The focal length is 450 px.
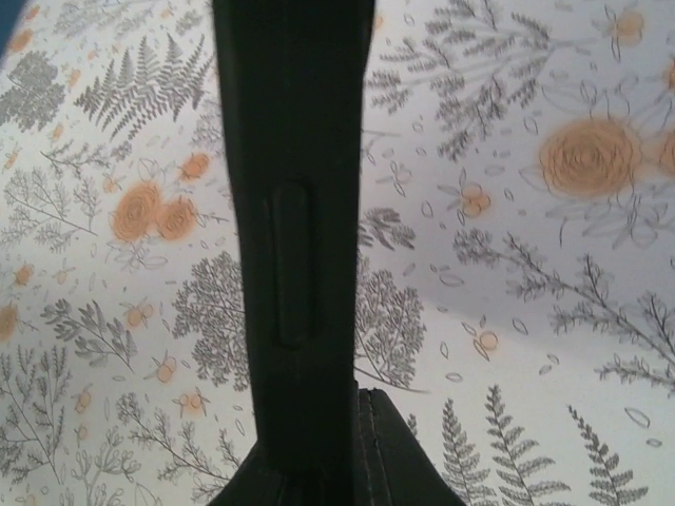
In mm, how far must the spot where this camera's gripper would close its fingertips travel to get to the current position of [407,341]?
121

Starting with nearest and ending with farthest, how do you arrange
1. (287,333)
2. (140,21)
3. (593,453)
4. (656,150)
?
(287,333) → (593,453) → (656,150) → (140,21)

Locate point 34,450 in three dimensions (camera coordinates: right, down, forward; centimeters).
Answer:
(-19.8, 12.9, 28.6)

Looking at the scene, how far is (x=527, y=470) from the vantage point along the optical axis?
0.18m

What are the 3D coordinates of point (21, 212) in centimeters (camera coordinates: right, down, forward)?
(-27.1, -3.5, 38.0)

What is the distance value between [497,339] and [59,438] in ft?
0.89

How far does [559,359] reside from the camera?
0.602 feet

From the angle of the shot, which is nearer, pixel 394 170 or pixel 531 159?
pixel 531 159

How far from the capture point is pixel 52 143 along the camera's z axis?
39.4 centimetres

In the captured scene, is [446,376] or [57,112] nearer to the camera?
[446,376]

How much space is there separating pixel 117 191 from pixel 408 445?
32.7cm

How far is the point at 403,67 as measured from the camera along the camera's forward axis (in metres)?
0.26

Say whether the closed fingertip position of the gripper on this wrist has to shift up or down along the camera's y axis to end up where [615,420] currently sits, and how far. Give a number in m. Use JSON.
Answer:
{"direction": "down", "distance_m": 0.028}

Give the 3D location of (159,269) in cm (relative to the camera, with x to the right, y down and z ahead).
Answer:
(-11.6, 1.1, 29.1)

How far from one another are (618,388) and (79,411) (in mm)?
295

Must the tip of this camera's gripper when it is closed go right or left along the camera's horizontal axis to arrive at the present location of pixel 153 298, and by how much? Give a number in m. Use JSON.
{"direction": "left", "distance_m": 0.117}

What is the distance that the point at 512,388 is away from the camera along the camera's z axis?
18.7 centimetres

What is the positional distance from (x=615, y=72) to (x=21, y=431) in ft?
1.33

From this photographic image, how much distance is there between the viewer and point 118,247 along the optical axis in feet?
1.03

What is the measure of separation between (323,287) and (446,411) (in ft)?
0.51

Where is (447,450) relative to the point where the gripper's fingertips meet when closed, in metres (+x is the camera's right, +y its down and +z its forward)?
(0.046, 0.048, 0.094)

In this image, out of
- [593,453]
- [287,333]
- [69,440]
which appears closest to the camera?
[287,333]

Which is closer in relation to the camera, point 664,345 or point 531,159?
point 664,345

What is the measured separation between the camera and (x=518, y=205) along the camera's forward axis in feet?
0.69

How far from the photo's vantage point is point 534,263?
0.654 feet

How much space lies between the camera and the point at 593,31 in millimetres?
222

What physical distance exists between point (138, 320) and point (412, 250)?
180 millimetres
